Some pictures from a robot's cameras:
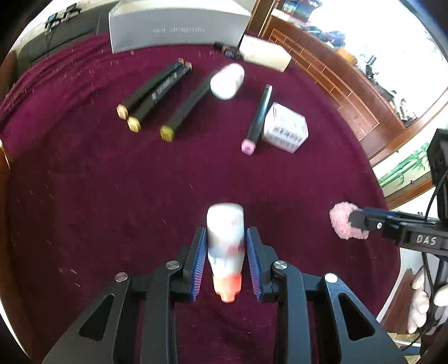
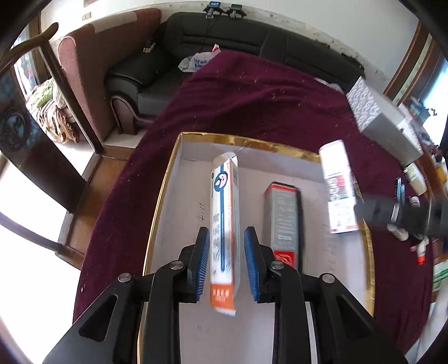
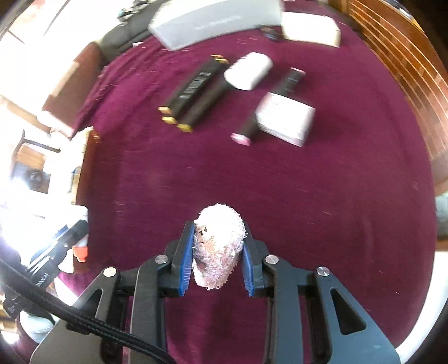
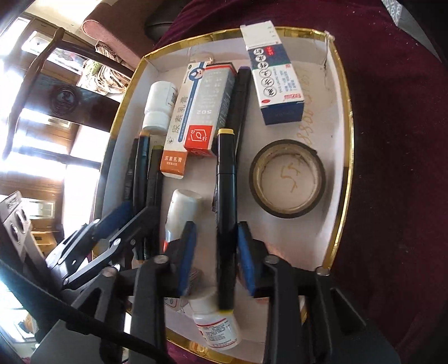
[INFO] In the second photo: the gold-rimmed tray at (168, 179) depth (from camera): 0.144 m
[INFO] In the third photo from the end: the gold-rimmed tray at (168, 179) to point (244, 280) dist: 0.114 m
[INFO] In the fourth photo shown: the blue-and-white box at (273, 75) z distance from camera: 0.105 m
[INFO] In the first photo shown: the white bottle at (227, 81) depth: 0.187 m
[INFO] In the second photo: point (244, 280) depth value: 0.137 m
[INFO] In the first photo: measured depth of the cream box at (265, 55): 0.268 m
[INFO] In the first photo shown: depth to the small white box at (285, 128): 0.172 m
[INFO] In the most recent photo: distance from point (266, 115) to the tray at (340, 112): 0.060 m
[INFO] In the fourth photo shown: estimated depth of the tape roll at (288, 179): 0.125 m
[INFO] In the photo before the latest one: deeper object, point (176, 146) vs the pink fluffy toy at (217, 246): point (176, 146)
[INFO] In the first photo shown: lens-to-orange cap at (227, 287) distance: 0.105 m
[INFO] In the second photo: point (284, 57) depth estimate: 0.971 m
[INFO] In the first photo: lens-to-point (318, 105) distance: 0.281 m
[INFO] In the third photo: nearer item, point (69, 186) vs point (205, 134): point (205, 134)
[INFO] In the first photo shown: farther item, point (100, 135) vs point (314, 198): point (314, 198)
